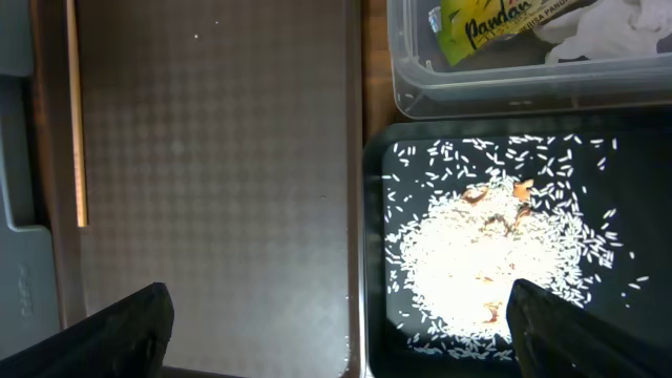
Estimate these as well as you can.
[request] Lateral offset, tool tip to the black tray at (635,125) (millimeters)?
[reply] Around 197 millimeters to the right.
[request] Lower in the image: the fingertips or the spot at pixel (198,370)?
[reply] In the image, the spot at pixel (198,370) appears lower than the fingertips.
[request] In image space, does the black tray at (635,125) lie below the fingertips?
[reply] No.
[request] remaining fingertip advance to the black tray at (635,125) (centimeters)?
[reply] That'd be 14.7 centimeters.
